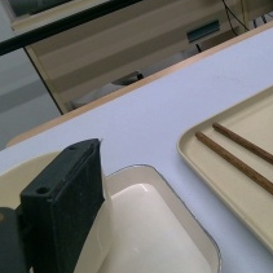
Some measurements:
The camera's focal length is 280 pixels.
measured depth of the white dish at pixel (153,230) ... 0.217m
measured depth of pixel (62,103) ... 1.498m
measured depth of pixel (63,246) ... 0.074m
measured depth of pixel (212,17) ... 1.567m
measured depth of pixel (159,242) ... 0.206m
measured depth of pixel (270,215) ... 0.187m
